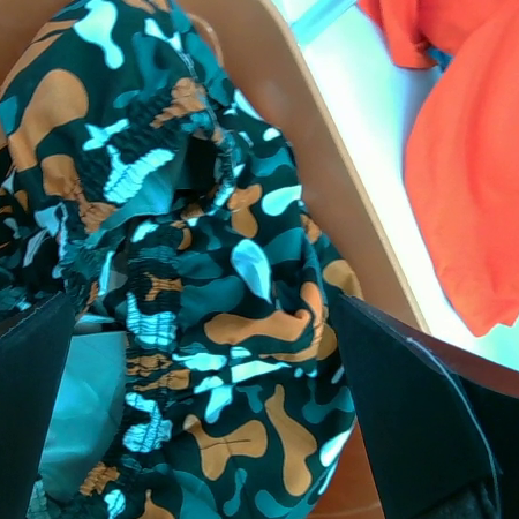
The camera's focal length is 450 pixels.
**What is the distance that the fingertips are from the camouflage shorts at x=185, y=279? Use centimeters.**
10.2 cm.

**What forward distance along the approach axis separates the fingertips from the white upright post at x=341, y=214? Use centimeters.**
Not visible.

